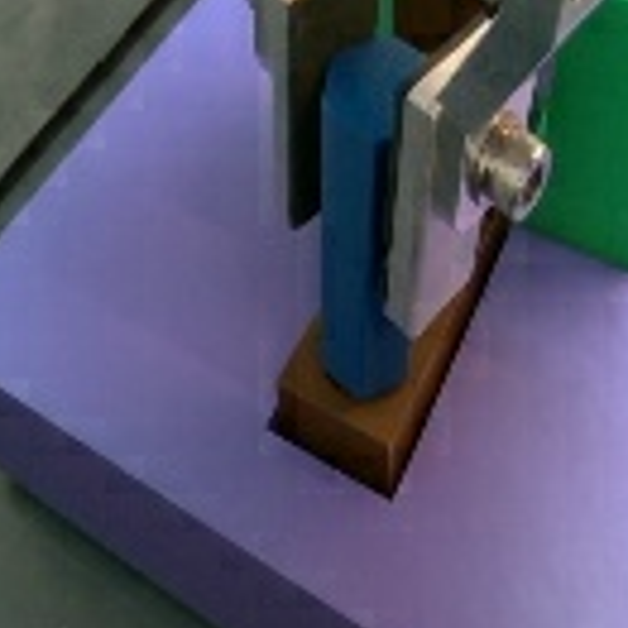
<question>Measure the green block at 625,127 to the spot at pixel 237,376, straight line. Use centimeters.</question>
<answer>Around 10.2 cm</answer>
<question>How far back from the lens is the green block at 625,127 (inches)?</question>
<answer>Around 6.9 in</answer>
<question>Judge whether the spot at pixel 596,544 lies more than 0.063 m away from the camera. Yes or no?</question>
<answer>Yes</answer>
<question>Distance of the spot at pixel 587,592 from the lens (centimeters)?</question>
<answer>Around 15.2 cm</answer>
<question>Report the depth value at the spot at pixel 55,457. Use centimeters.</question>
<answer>Around 19.9 cm</answer>
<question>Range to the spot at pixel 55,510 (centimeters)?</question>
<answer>Around 23.5 cm</answer>
